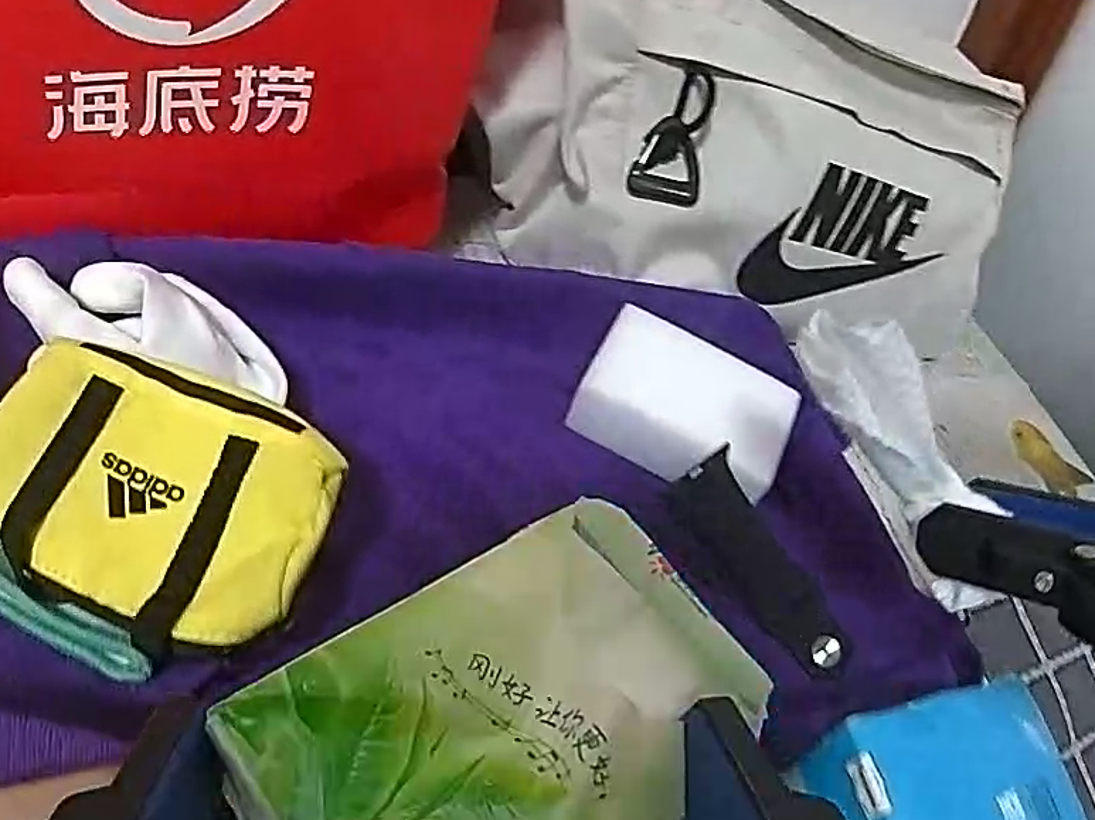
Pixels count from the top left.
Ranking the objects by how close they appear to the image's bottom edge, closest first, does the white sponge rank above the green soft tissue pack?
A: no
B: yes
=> A
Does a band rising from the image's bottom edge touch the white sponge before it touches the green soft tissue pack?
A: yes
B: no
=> B
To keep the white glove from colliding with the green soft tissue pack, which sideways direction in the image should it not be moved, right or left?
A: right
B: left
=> A
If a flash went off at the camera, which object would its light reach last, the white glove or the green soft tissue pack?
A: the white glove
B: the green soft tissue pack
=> A
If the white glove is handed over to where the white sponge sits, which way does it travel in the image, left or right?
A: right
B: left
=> A
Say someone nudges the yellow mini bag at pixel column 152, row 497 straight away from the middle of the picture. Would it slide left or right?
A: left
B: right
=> A
